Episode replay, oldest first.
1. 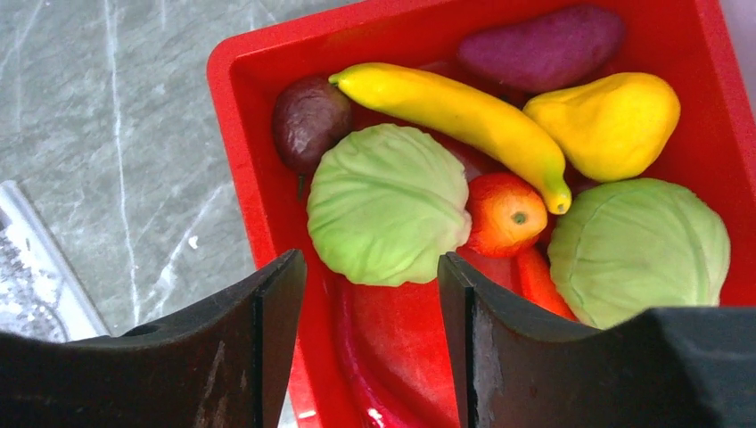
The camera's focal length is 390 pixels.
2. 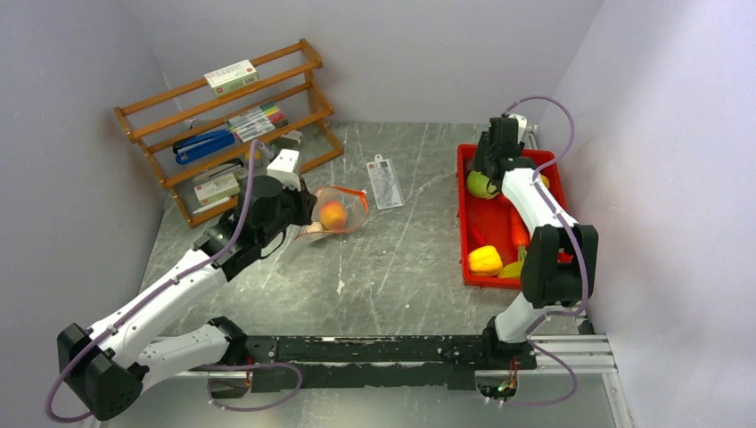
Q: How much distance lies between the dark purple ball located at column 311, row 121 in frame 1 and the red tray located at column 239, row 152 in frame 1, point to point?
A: 5 cm
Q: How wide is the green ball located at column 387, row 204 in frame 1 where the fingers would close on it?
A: 9 cm
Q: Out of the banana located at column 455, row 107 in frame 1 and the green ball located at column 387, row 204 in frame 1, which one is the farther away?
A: The banana
